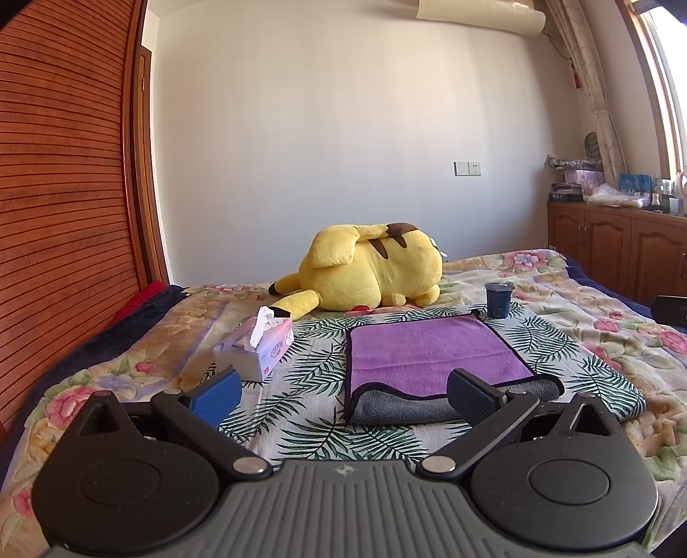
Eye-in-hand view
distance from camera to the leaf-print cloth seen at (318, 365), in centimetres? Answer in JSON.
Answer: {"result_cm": 52.1}
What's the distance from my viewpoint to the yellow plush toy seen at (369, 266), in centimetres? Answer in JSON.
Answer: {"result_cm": 81.0}
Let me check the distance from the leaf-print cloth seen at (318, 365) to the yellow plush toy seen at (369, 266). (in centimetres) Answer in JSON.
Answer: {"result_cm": 36.2}
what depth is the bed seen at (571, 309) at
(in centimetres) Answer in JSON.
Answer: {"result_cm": 66.1}
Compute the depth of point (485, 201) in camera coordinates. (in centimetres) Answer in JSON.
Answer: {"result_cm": 173.0}
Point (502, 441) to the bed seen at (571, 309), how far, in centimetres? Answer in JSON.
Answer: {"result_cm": 79.4}
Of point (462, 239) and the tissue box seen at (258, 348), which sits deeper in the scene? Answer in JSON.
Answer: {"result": "point (462, 239)"}
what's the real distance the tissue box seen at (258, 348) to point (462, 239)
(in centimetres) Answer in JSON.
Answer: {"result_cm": 161.8}
